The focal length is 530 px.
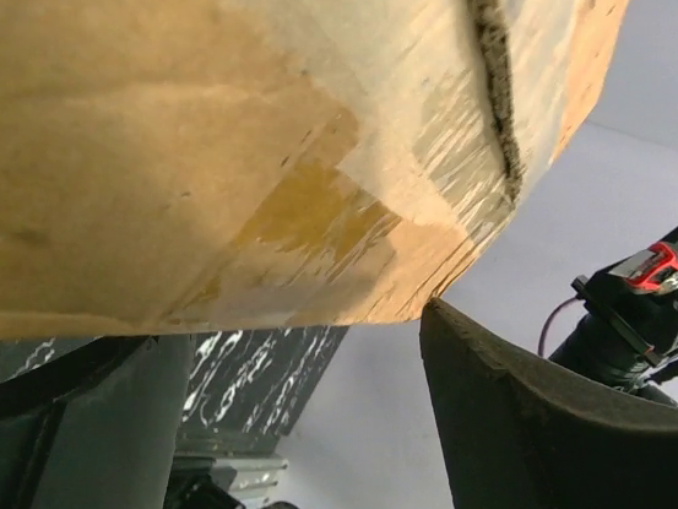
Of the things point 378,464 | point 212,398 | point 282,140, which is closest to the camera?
point 282,140

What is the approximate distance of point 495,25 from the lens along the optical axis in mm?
94

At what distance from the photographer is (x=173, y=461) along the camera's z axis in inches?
21.09

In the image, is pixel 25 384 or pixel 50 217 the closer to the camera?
pixel 50 217

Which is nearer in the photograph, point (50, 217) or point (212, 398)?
point (50, 217)

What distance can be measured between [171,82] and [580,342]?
1.447ft

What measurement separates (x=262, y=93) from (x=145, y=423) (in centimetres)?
7.3

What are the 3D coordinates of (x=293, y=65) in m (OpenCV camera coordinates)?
(-0.006, -0.025, 0.070)

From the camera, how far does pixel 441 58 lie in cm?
9.3

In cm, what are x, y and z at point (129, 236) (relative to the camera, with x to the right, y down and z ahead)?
(-2.9, -0.3, 7.2)

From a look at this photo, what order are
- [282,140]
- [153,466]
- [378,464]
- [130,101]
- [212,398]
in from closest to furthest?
[130,101] < [282,140] < [153,466] < [212,398] < [378,464]

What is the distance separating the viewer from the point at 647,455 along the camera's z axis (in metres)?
0.050

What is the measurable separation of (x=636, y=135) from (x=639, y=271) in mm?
672

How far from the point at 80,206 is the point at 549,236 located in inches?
35.17

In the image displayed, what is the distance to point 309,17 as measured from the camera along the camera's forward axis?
0.217 ft

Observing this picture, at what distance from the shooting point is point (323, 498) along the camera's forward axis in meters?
0.814

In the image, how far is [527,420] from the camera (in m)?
0.077

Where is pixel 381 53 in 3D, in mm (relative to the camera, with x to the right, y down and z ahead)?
(6, -31, 81)

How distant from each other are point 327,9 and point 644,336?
380mm

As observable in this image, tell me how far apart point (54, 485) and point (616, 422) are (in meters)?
0.073

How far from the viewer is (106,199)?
0.212ft

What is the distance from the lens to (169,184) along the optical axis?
0.070 m

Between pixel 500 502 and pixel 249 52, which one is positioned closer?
pixel 249 52
